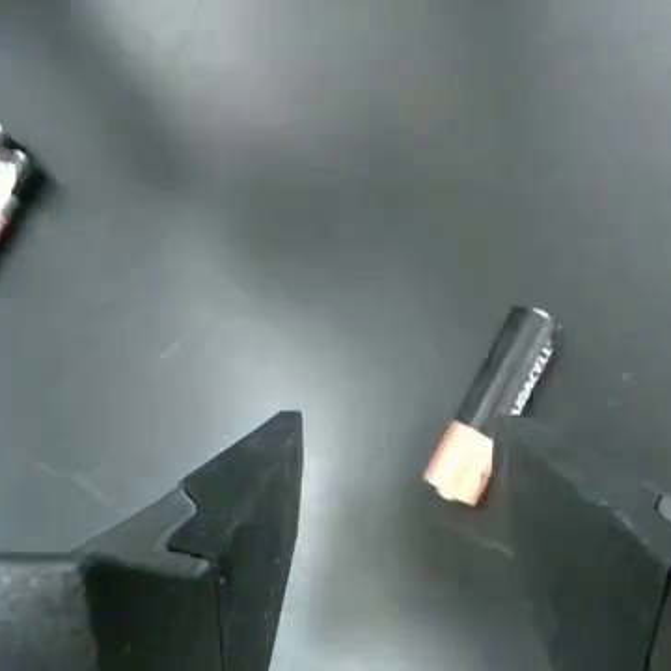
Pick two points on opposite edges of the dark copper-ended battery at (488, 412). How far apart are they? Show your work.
True size ≈ 5.1 cm
Edges: (445, 498), (540, 310)
Size in the image = sqrt((540 - 445)^2 + (498 - 310)^2) = 211 px
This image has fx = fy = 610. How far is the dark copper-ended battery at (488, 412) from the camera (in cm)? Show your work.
Depth = focal length * true size / size in the image = 610 * 5.1 / 211 = 14.7 cm
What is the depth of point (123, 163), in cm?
21.0
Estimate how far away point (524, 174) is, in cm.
17.2
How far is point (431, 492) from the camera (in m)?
0.157
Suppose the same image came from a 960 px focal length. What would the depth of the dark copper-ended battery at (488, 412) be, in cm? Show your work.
Depth = focal length * true size / size in the image = 960 * 5.1 / 211 = 23.2 cm
